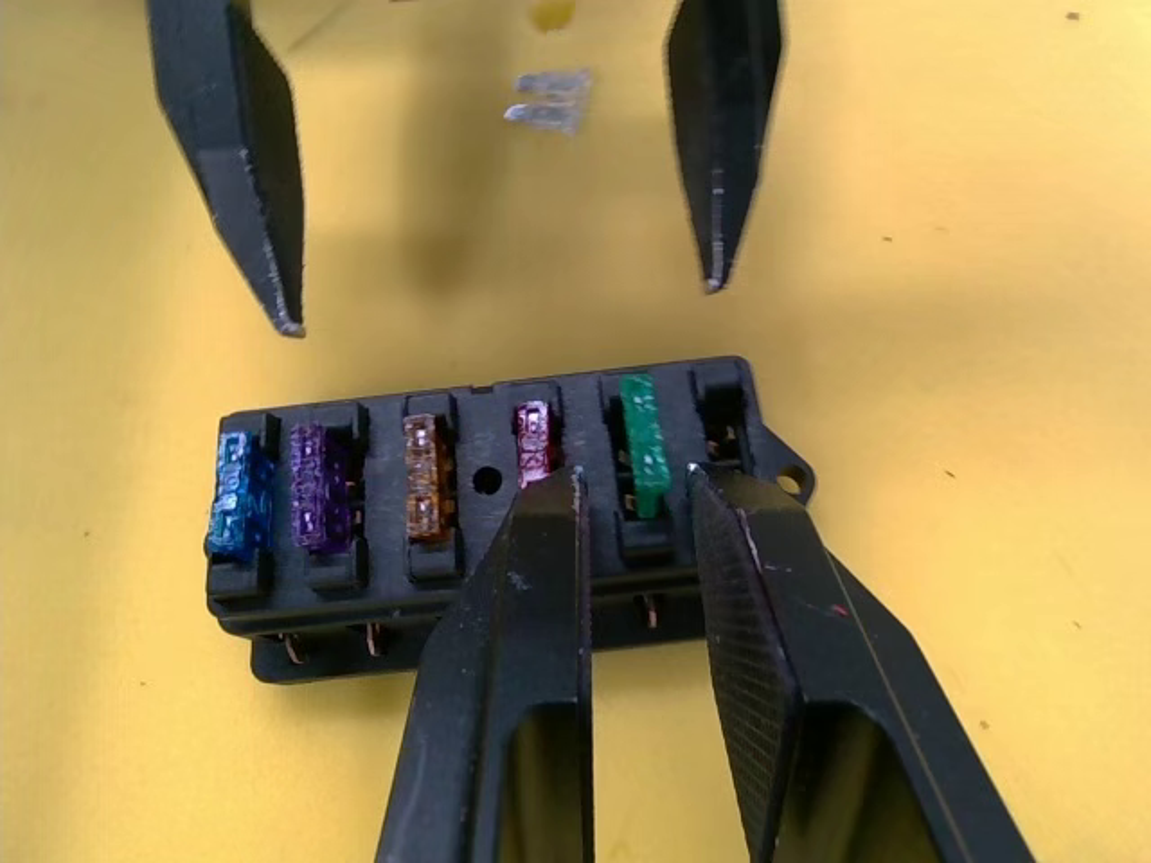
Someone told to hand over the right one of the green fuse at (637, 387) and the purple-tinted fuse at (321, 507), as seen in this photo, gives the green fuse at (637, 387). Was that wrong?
no
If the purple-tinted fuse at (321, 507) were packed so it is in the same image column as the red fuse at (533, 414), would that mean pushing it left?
no
